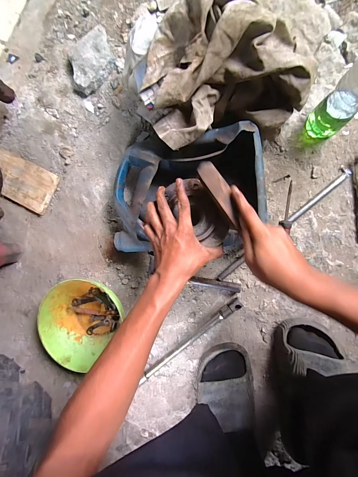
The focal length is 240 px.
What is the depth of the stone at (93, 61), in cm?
53.9
